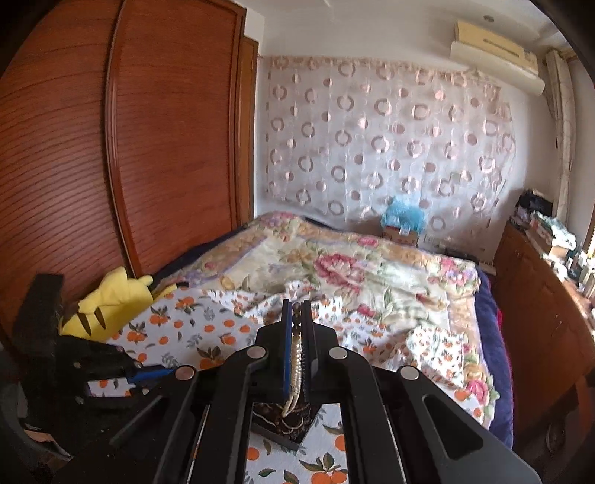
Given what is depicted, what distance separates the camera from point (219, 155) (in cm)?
110.1

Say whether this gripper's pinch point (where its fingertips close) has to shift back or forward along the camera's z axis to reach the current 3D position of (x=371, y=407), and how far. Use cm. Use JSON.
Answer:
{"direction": "back", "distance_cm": 7.8}

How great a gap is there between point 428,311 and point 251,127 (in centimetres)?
209.6

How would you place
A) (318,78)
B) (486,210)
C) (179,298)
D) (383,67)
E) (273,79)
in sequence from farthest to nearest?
(273,79), (318,78), (486,210), (383,67), (179,298)

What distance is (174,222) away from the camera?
3.136 feet

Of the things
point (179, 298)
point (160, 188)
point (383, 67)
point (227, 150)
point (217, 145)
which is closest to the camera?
point (179, 298)

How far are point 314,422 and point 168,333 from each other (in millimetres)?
306

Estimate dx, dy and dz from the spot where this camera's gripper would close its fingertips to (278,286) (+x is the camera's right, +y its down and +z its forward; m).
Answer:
(-0.076, 0.110, 0.814)

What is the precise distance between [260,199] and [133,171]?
1.729m

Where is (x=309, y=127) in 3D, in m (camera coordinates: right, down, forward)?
(0.113, -1.098, 1.820)

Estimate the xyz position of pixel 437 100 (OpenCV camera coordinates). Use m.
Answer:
(1.102, -1.180, 1.247)

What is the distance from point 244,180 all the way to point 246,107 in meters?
0.726

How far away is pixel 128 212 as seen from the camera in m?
0.709

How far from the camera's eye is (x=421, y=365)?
583 mm

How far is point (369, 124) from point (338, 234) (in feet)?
3.343

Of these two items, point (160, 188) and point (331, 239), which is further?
point (331, 239)

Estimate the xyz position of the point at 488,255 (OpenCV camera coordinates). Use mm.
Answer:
(1730, 40, 1531)

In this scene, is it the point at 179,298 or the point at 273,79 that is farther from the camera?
the point at 273,79

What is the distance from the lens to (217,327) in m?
0.400

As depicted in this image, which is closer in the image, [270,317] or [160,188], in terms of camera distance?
[270,317]

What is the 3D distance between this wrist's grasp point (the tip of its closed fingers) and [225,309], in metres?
0.356

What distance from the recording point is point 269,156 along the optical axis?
2.112 meters

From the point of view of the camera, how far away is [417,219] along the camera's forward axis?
1.710m

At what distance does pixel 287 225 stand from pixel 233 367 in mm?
1340

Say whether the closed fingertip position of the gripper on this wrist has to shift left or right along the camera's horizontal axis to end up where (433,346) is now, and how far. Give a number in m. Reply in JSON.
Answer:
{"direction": "right", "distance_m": 0.482}

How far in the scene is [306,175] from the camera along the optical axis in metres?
2.053

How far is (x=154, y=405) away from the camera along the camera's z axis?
0.158ft
